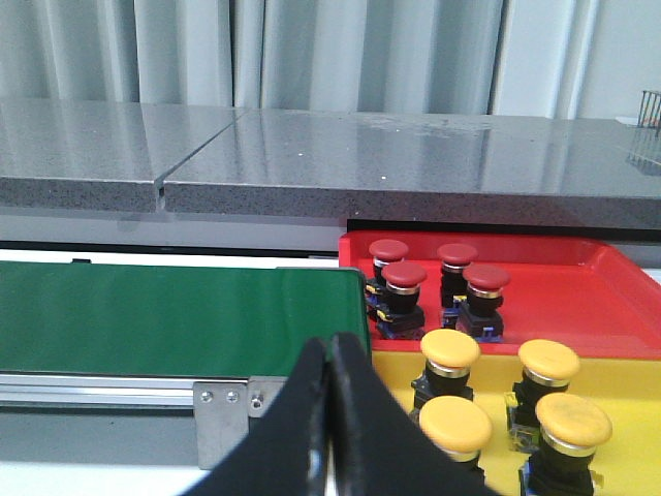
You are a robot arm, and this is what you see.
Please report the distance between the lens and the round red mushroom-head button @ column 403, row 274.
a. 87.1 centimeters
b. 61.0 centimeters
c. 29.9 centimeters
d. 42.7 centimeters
d
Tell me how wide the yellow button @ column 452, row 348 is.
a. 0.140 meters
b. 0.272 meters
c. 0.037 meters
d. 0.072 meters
c
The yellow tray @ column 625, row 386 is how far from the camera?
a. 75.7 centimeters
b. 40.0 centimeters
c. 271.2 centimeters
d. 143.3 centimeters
b
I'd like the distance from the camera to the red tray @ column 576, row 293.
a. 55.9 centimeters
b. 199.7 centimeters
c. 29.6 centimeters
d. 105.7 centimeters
a
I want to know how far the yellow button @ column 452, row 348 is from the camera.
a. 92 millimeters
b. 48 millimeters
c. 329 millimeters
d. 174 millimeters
c
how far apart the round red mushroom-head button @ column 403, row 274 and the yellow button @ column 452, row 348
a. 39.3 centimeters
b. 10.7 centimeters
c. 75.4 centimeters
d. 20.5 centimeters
b
